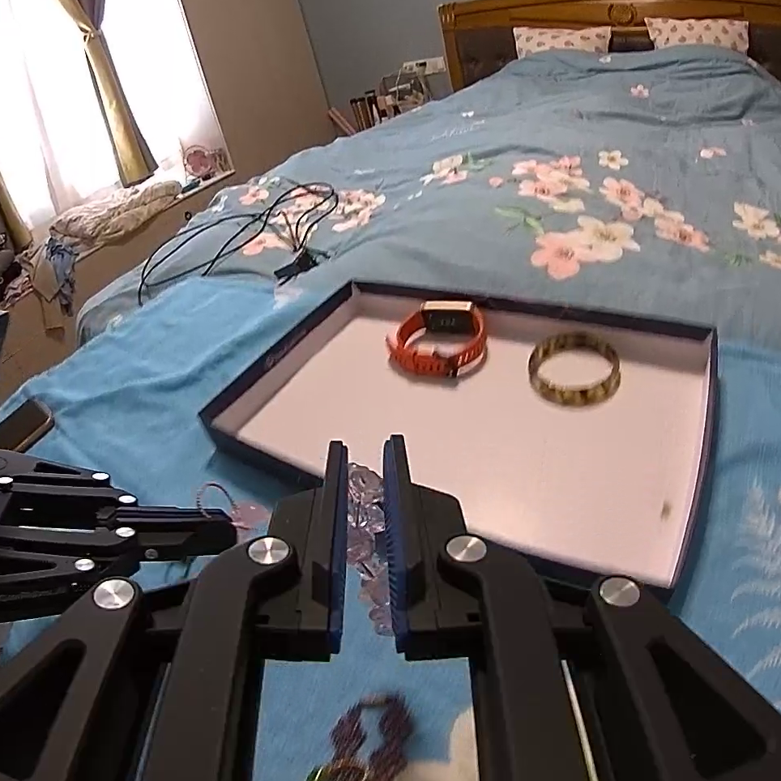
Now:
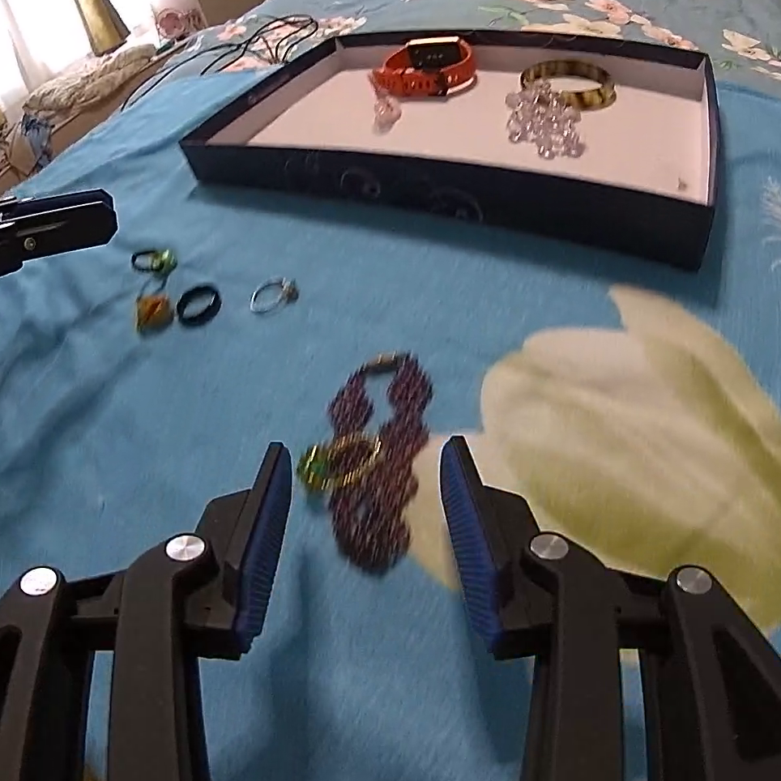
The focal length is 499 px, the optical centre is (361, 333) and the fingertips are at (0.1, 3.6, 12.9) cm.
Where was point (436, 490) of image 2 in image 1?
out of view
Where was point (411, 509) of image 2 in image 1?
out of view
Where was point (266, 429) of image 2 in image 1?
[281, 738]
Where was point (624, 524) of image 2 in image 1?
out of view
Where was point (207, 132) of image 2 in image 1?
[226, 401]
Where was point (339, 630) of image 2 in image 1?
out of view
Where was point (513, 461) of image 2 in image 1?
out of view
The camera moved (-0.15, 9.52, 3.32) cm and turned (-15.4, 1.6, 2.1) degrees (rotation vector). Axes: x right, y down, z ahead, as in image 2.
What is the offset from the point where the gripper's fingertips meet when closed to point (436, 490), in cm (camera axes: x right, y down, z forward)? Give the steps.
Match in image 1: out of view, so can't triangulate
Depth by eye: about 13.9 cm
Right of the camera: about 2.2 cm
Down from the camera: about 4.6 cm
From the fingertips = (right, down, depth) - fingertips = (2.2, 4.6, 13.9) - (0.1, 3.6, 12.9) = (2.1, 1.0, 1.0) cm
If I closed now, would that point be between the fingertips? maybe
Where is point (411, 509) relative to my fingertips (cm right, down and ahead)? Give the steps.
Match in image 1: out of view, so can't triangulate
Depth by eye: about 13.6 cm
Right of the camera: about 1.4 cm
Down from the camera: about 5.0 cm
From the fingertips = (right, down, depth) - fingertips = (1.4, 5.0, 13.6) - (0.1, 3.6, 12.9) = (1.3, 1.4, 0.7) cm
If I closed now, would that point be between the fingertips? maybe
